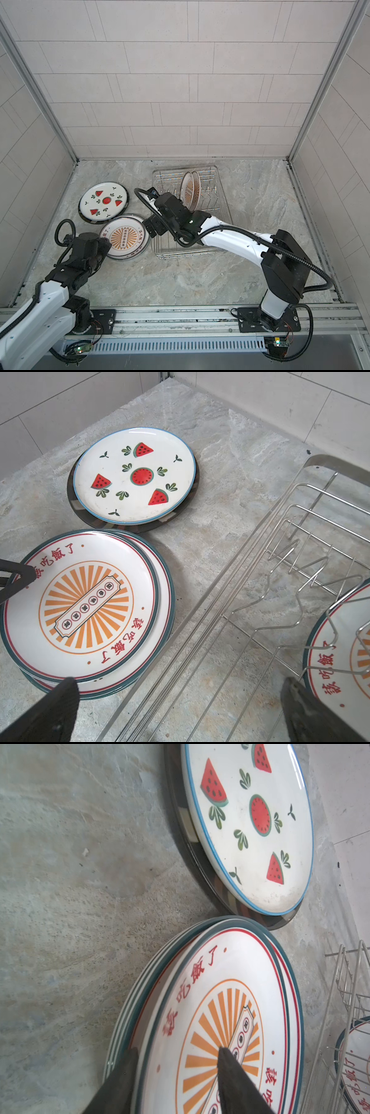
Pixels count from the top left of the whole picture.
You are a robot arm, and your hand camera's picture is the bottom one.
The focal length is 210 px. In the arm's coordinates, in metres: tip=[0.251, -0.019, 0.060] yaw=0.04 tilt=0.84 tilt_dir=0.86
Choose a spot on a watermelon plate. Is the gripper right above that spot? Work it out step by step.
Watermelon plate: pixel (251, 824)
Spot straight below the gripper: (157, 1049)
Gap right in the image ≈ 0.118 m
Gap up in the image ≈ 0.171 m
Image right, in the arm's axes = (cos(yaw), sin(yaw)) = (cos(0.04), sin(0.04)) = (0.999, 0.040)
Image up, in the arm's axes = (-sin(yaw), cos(yaw)) = (-0.040, 0.999)
Move = gap right × image right + gap up × image up = 0.118 × (0.999, 0.040) + 0.171 × (-0.040, 0.999) = (0.111, 0.176) m
Target = tip + move = (0.251, -0.019) + (0.111, 0.176) = (0.362, 0.157) m
Length of the move = √(0.111² + 0.176²) = 0.208 m
Lined up (within 0.02 m)? 0.208 ≥ 0.02, so no
